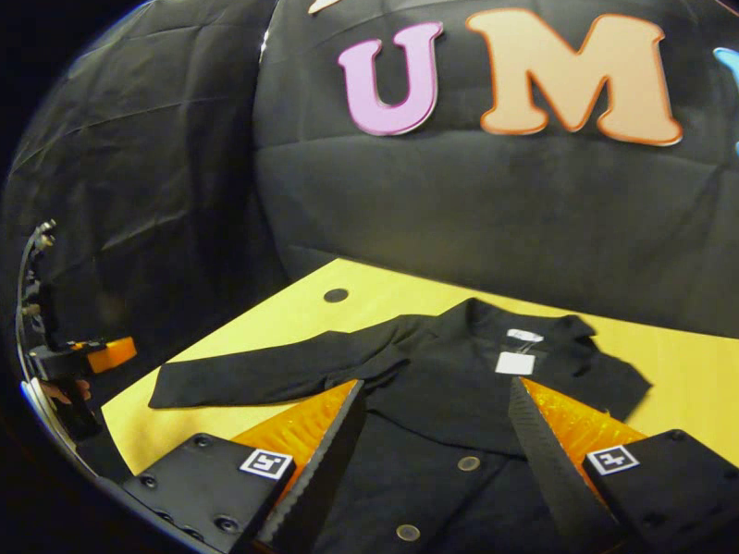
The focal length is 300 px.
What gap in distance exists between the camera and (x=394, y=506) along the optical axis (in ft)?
0.614

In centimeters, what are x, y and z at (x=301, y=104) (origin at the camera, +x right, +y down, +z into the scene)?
(-21.4, -54.3, 72.0)

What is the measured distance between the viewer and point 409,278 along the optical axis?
61.4 centimetres

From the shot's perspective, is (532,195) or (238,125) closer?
(532,195)

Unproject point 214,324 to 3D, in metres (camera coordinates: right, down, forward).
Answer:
(-0.569, 0.180, 0.986)

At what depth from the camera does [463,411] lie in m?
0.280

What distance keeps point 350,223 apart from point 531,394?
27.69 inches

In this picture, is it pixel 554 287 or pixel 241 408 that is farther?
pixel 554 287

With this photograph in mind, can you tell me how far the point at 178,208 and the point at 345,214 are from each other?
1.919ft

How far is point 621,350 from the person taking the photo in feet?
1.008

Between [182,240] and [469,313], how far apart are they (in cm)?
90.6

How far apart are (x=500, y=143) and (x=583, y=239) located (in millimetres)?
232

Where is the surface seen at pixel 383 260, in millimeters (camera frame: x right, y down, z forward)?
(34, -47, 745)

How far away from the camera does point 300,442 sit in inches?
3.61

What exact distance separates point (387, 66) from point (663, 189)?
586 millimetres

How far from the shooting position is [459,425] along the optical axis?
26.3 centimetres

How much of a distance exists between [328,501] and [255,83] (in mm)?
1239

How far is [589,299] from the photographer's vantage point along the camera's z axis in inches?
17.11

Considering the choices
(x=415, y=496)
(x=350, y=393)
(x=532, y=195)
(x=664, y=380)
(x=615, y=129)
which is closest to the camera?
(x=350, y=393)

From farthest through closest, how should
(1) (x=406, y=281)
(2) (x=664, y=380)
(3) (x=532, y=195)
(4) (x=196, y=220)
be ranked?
(4) (x=196, y=220)
(1) (x=406, y=281)
(3) (x=532, y=195)
(2) (x=664, y=380)

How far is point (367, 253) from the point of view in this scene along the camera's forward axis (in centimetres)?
77.4

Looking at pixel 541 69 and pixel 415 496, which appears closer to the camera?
pixel 415 496

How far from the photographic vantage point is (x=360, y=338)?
0.455 metres
